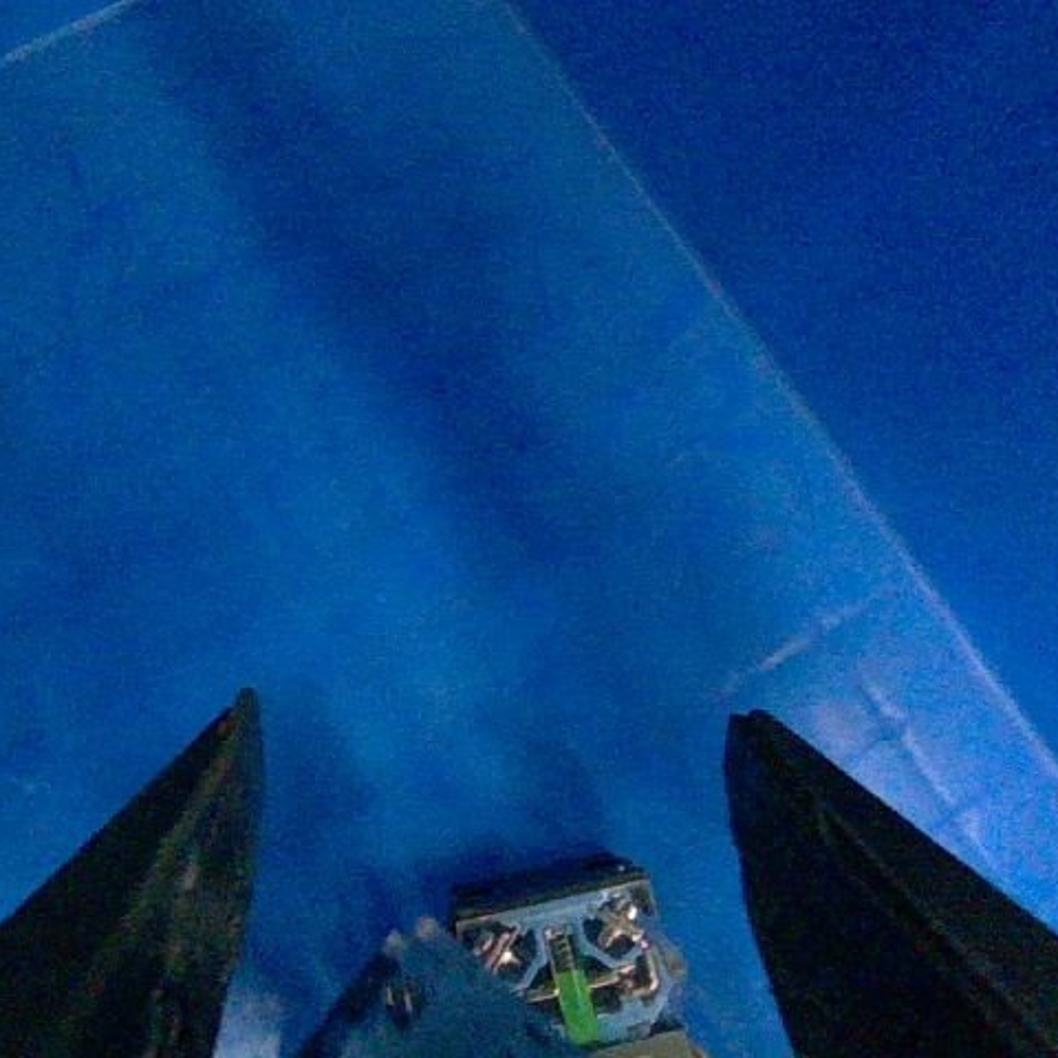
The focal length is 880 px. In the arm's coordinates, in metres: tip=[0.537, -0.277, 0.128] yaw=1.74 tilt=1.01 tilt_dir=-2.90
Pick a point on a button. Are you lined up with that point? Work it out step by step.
Button: at (567, 953)
Where the gripper would land if lowered vertically: (501, 837)
Offset right in the picture ≈ 0.011 m
Offset up in the picture ≈ -0.020 m
Picture right, in the arm's axes = (cos(yaw), sin(yaw)) = (cos(1.74), sin(1.74)) = (-0.168, 0.986)
Picture up, in the arm's axes = (-sin(yaw), cos(yaw)) = (-0.986, -0.168)
Move = offset right × picture right + offset up × picture up = 0.011 × (-0.168, 0.986) + (-0.020) × (-0.986, -0.168) = (0.018, 0.014) m
Goal = tip + move = (0.537, -0.277) + (0.018, 0.014) = (0.555, -0.263) m
Distance to move = √(0.018² + 0.014²) = 0.023 m
Lined up (within 0.02 m)? 0.023 ≥ 0.02, so no
